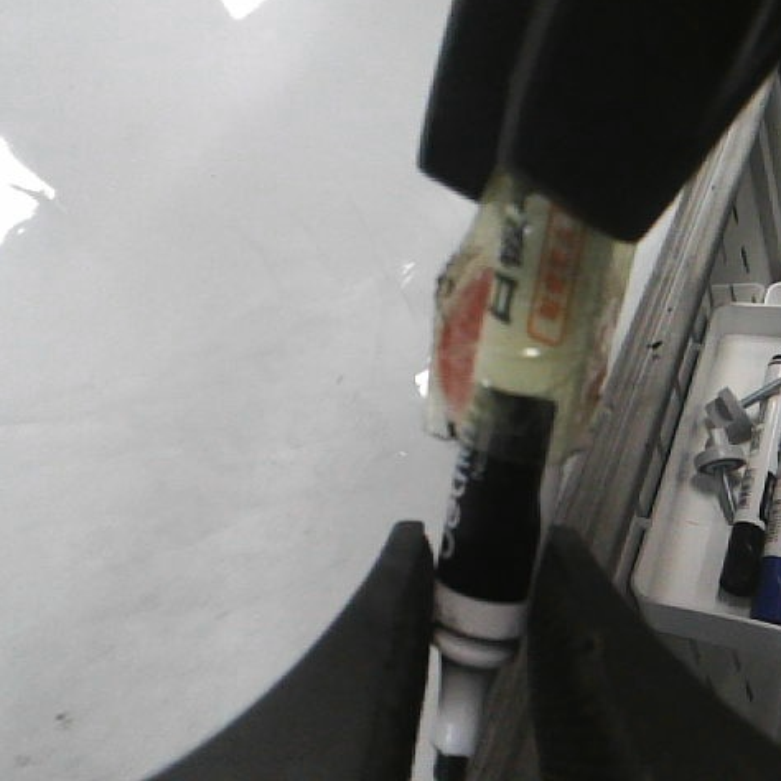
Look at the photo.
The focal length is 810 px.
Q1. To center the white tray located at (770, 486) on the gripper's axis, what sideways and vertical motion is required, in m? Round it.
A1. In the gripper's frame, pointing the fingers straight at the white tray located at (770, 486) calls for a shift of 0.14 metres to the right and 0.13 metres down.

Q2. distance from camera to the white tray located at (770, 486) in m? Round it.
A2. Relative to the camera, the white tray located at (770, 486) sits at a depth of 0.40 metres.

